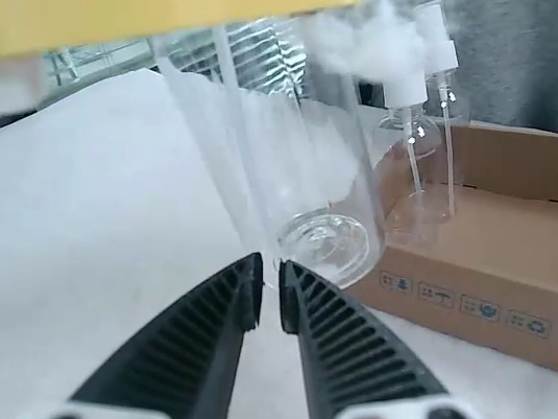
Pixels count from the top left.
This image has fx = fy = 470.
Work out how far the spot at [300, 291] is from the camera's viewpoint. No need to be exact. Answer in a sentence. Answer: The photo places the spot at [300, 291] at a depth of 0.12 m.
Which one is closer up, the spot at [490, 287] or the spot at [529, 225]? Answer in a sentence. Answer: Between the spot at [490, 287] and the spot at [529, 225], the one more in the foreground is the spot at [490, 287].
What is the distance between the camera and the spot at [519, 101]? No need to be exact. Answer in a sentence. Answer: The spot at [519, 101] sits 0.43 m from the camera.
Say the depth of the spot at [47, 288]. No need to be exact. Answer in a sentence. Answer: The estimated depth of the spot at [47, 288] from the camera is 0.35 m.
